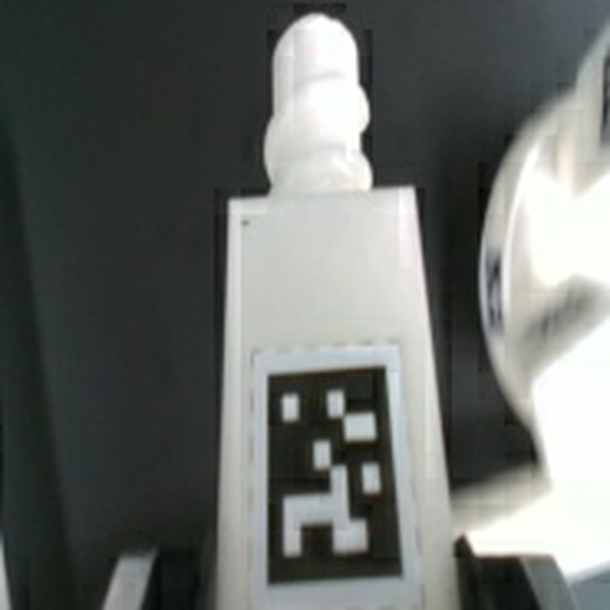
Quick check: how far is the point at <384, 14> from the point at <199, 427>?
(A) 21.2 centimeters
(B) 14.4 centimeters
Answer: (B) 14.4 centimeters
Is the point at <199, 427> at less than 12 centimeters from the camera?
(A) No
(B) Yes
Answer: (A) No
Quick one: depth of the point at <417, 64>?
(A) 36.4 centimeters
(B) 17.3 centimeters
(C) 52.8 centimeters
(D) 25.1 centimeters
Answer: (D) 25.1 centimeters
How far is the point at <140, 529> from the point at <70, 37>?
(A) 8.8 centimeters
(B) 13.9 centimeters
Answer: (B) 13.9 centimeters
